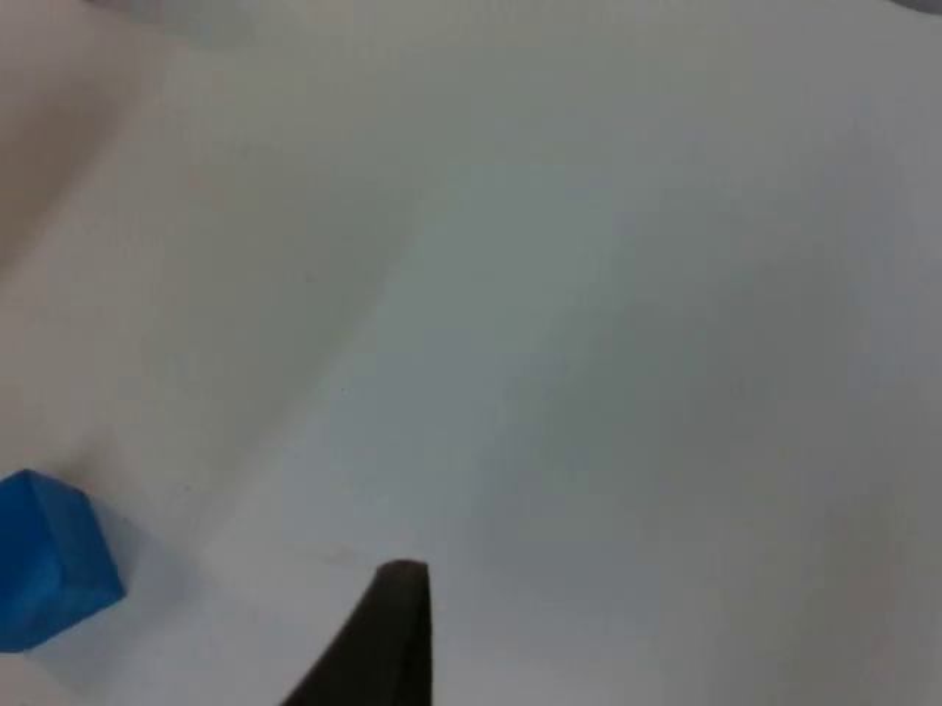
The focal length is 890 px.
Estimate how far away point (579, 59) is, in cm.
44.4
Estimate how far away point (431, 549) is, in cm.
37.0
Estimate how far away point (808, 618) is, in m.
0.353
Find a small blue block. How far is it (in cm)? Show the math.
Pixel: (61, 580)
Opposite edges: (62, 483), (62, 630)
Size in pixels = 630 − 483 = 147 px
True size ≈ 5.8 cm
Depth = focal length × true size ÷ size in pixels = 890 × 5.8 ÷ 147 = 35.1 cm
